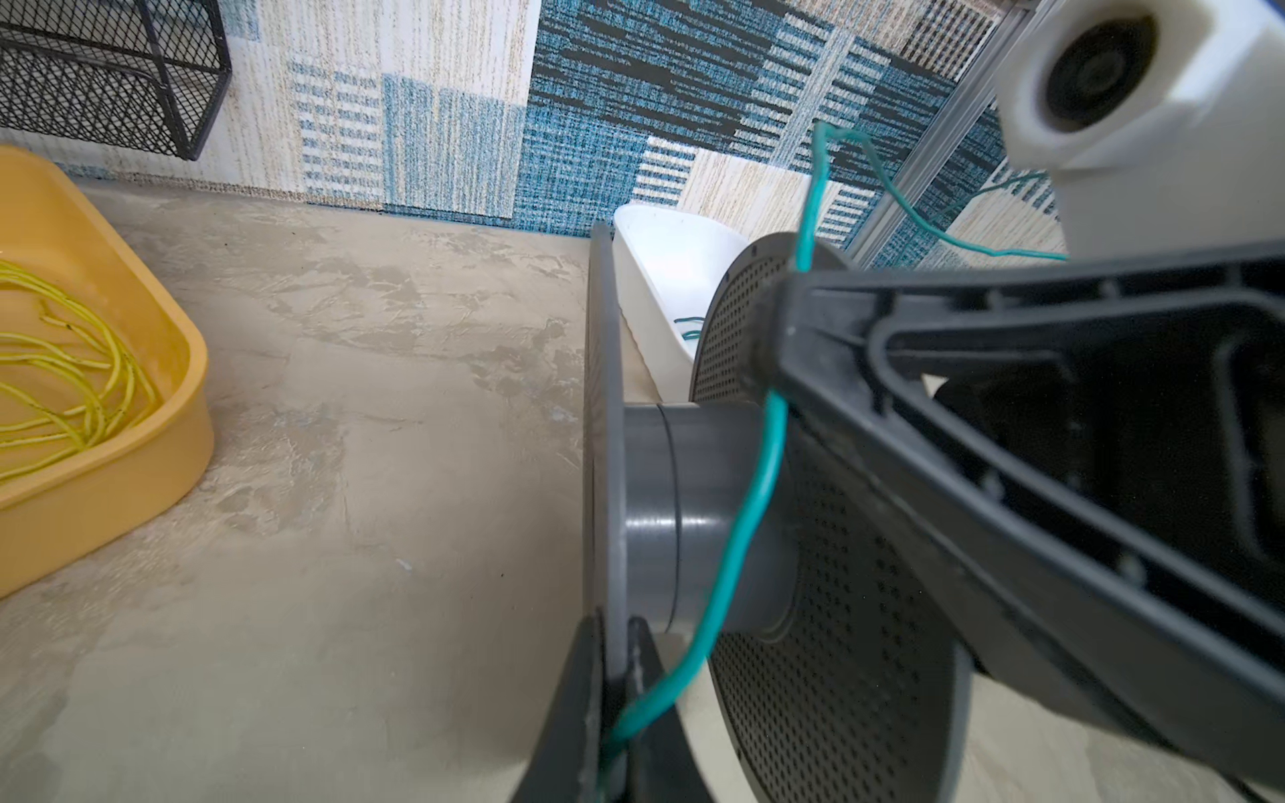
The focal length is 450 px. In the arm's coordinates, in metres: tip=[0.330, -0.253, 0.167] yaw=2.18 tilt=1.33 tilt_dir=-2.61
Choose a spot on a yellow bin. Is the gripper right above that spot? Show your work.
Yellow bin: pixel (96, 494)
Spot straight below the gripper: (501, 793)
Offset right in the picture ≈ -0.176 m
Offset up in the picture ≈ 0.071 m
Picture right, in the arm's axes = (cos(yaw), sin(yaw)) = (cos(2.18), sin(2.18)) = (-0.572, 0.820)
Picture up, in the arm's axes = (-sin(yaw), cos(yaw)) = (-0.820, -0.572)
Move = offset right × picture right + offset up × picture up = -0.176 × (-0.572, 0.820) + 0.071 × (-0.820, -0.572) = (0.042, -0.185) m
Goal = tip + move = (0.330, -0.253) + (0.042, -0.185) = (0.372, -0.438) m
Distance to move = √(0.042² + (-0.185)²) = 0.190 m
Lined up (within 0.02 m)? 0.190 ≥ 0.02, so no
